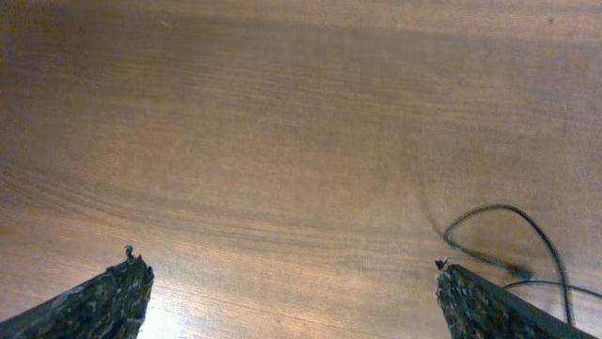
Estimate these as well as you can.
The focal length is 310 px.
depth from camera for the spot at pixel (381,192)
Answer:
Approx. 32.7 cm.
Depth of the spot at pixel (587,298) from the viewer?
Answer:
Approx. 28.9 cm.
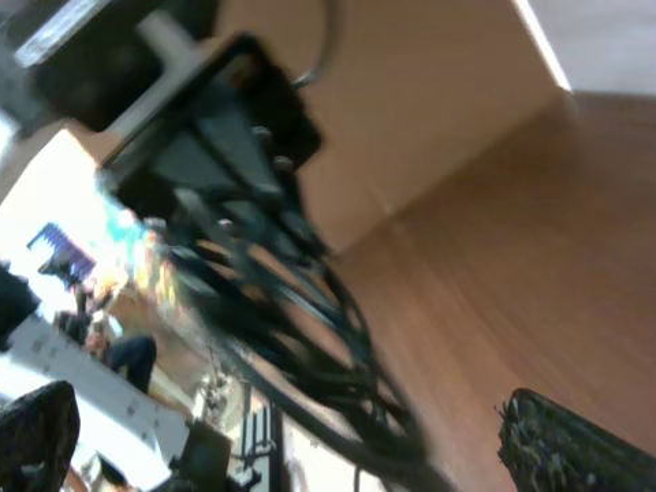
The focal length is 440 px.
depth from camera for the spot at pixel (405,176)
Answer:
Approx. 92.6 cm.
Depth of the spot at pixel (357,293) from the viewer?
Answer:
Approx. 80.9 cm.
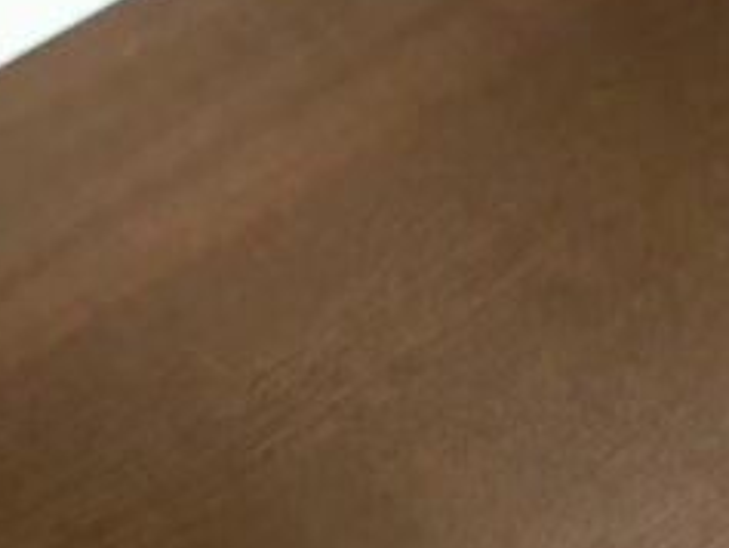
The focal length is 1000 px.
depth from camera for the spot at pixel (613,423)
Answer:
Approx. 41.9 cm.
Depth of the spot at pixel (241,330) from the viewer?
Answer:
Approx. 42.2 cm.
